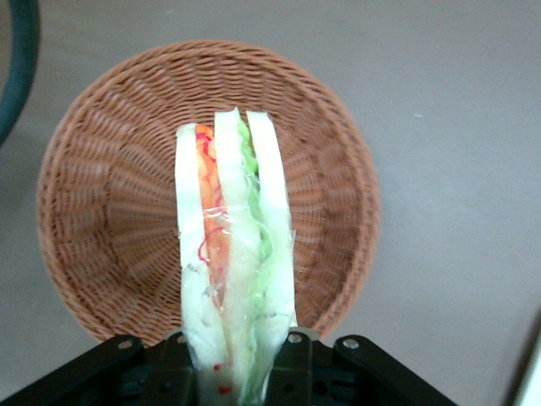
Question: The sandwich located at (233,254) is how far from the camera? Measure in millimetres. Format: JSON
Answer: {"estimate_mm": 120}

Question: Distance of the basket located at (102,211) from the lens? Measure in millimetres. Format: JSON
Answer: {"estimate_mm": 323}

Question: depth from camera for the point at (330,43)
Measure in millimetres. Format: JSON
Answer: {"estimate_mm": 324}

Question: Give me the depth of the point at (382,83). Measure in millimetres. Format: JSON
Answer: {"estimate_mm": 326}

